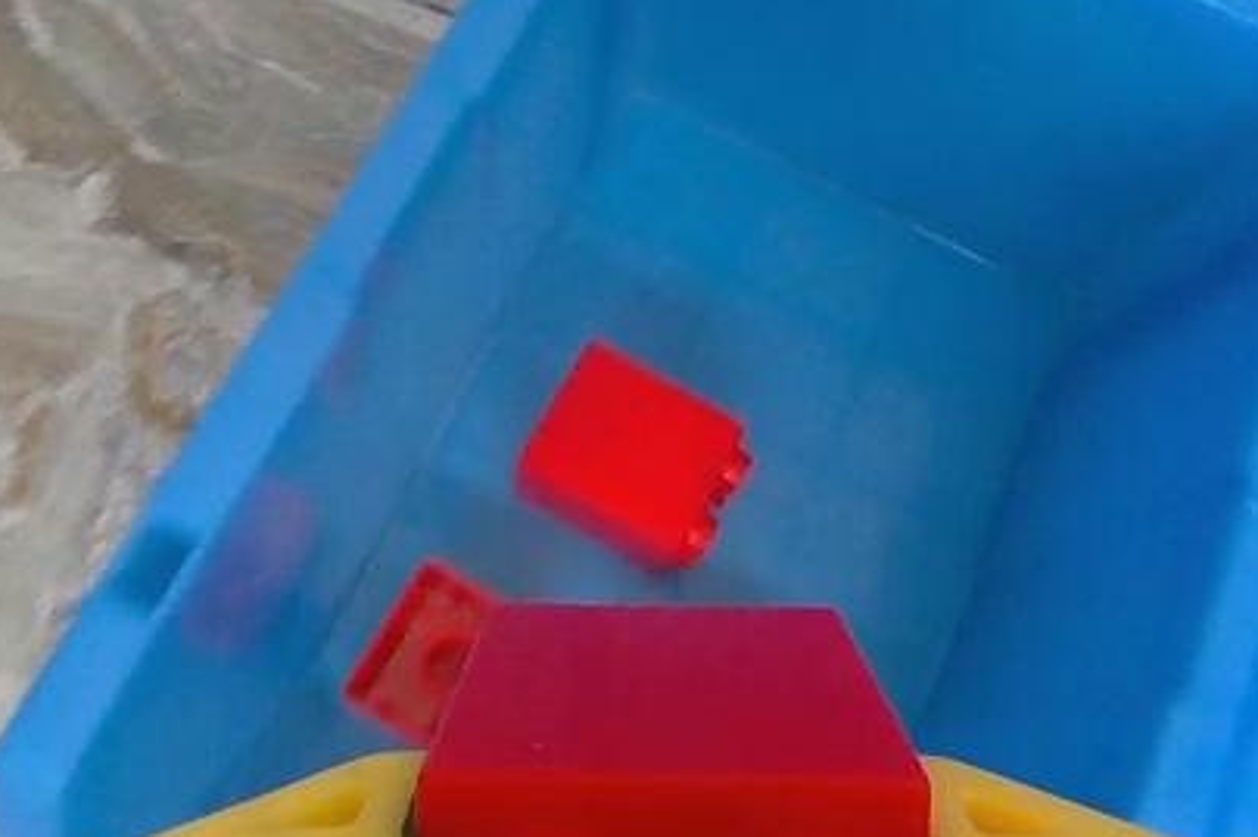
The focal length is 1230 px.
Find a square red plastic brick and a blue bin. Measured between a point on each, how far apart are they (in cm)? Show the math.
Square red plastic brick: pixel (403, 679), depth ≈ 24.7 cm
Blue bin: pixel (1075, 247), depth ≈ 28.2 cm
Gap across the image ≈ 17.4 cm
Depth gap = 28.2 - 24.7 = 3.5 cm
Total distance = √(gap across the image² + depth gap²) = √(17.4² + 3.5²) = 17.7 cm
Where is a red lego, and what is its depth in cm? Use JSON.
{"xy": [674, 798], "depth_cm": 6.6}
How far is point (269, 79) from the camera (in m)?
0.310
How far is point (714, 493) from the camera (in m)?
0.261
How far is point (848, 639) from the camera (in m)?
0.086
